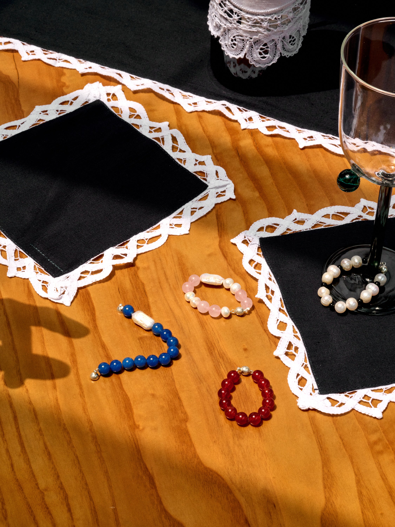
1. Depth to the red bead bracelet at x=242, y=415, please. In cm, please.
roughly 46.2 centimeters
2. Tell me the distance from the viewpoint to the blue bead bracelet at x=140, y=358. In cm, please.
roughly 48.7 centimeters
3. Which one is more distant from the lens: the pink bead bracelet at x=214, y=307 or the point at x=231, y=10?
the point at x=231, y=10
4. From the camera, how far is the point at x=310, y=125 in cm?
roughly 63.3 centimeters
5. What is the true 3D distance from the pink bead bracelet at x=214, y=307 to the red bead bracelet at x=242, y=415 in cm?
roughly 8.0 centimeters
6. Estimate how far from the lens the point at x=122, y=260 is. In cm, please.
roughly 54.2 centimeters
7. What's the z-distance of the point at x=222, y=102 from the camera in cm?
roughly 65.2 centimeters
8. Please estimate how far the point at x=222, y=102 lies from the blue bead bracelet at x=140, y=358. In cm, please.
roughly 26.0 centimeters
